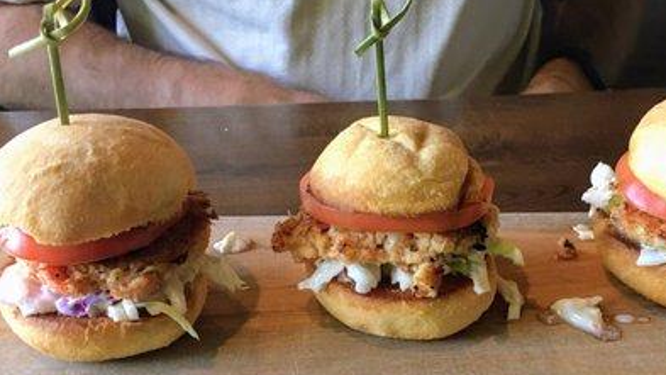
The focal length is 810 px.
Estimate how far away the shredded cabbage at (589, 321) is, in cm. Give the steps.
Edges: (552, 303), (620, 335)
Real size: about 2.7 cm
Size in the image = sqrt((620 - 552)^2 + (335 - 303)^2) = 75 px
Depth = focal length * real size / size in the image = 810 * 2.7 / 75 = 29.2 cm
